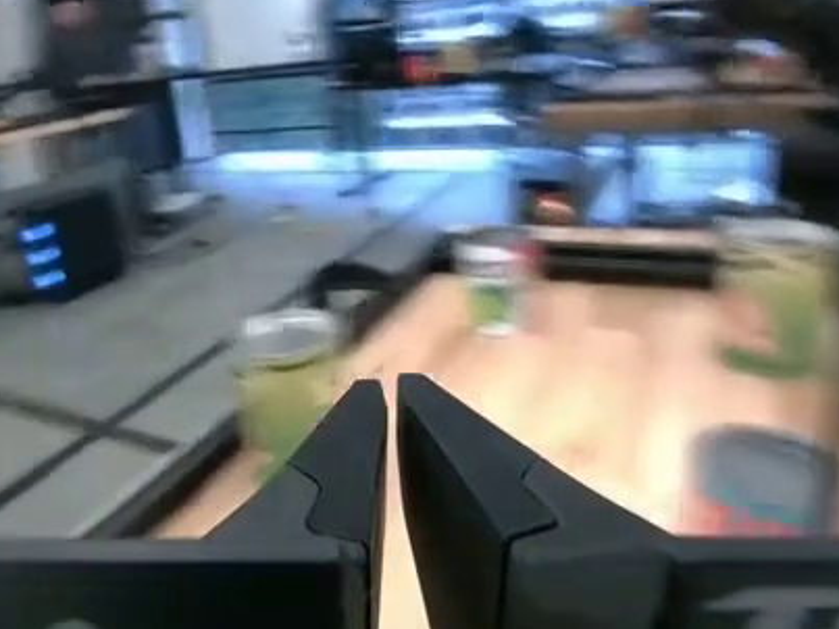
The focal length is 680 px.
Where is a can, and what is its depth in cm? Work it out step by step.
Pixel: (763, 469)
Opposite edges: (694, 477), (822, 493)
Size in the image = sqrt((822 - 694)**2 + (493 - 477)**2) = 129 px
Real size ~ 5.6 cm
Distance = focal length * real size / size in the image = 680 * 5.6 / 129 = 29.5 cm
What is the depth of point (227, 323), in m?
2.99
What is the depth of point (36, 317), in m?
3.34
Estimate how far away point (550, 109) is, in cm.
191.4
